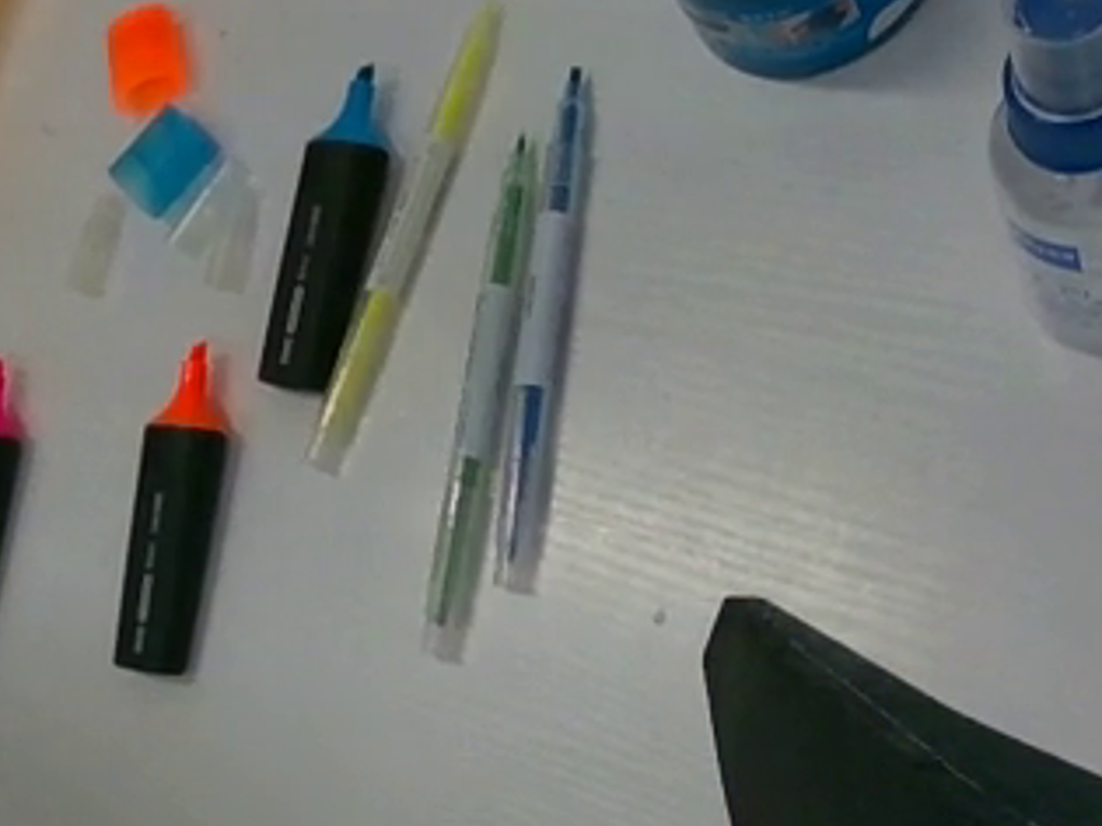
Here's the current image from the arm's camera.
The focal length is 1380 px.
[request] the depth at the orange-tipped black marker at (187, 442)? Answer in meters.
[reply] 0.405 meters
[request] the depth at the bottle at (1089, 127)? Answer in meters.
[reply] 0.215 meters
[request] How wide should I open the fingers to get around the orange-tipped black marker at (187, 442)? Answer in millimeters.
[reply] 26 millimeters
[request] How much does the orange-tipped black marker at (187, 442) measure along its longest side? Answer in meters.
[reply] 0.099 meters
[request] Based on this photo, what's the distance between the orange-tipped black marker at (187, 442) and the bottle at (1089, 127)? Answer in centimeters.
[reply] 25.7 centimeters
